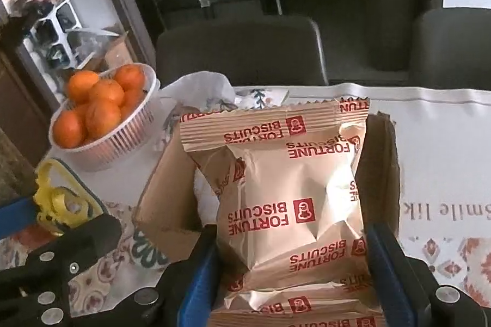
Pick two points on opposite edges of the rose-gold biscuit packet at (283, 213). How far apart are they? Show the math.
Physical span ≈ 5.8 cm
Edge pixels: (273, 107), (290, 286)
Span in the image = √((290 - 273)² + (286 - 107)²) = 180 px
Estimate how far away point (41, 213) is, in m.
0.149
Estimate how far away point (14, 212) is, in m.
0.139
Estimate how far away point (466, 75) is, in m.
0.580
